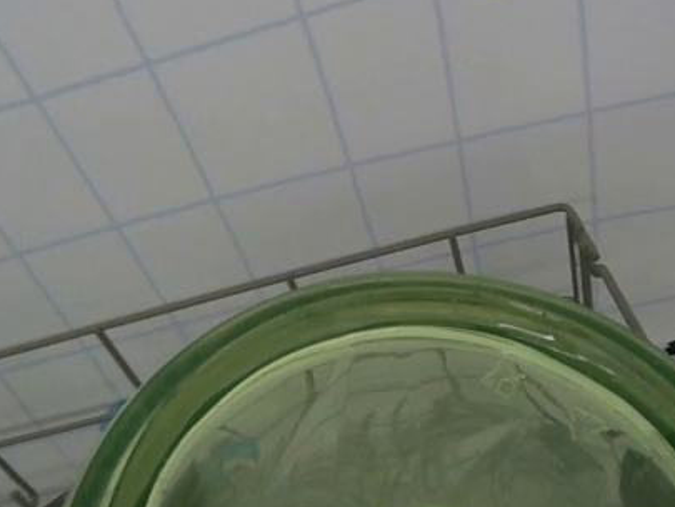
| the translucent green tumbler near (427, 499) range from camera | 8.5 cm. |
| point (334, 65) camera depth | 32.9 cm. |
| point (559, 224) observed depth | 38.7 cm. |
